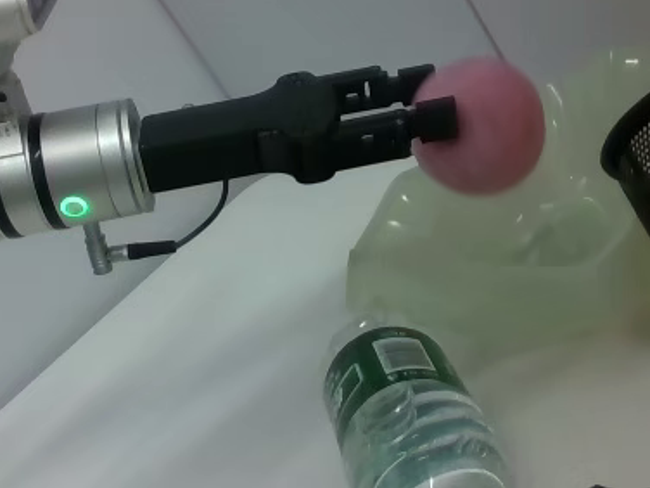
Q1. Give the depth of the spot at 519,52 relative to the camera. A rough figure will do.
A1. The depth of the spot at 519,52 is 65 cm.

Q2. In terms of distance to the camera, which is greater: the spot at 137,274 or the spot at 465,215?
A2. Of the pair the spot at 137,274 and the spot at 465,215, the one farther out is the spot at 137,274.

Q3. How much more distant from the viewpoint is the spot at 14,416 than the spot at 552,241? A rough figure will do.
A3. Relative to the spot at 552,241, the spot at 14,416 is further back by 28 cm.

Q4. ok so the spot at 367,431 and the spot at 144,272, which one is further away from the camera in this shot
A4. In this photo, of the spot at 367,431 and the spot at 144,272, the more distant one is the spot at 144,272.

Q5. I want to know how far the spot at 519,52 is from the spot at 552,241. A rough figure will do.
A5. The segment joining the spot at 519,52 and the spot at 552,241 has a length of 14 cm.

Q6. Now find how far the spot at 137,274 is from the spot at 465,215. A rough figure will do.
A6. In the real scene, the spot at 465,215 and the spot at 137,274 are separated by 45 cm, point to point.

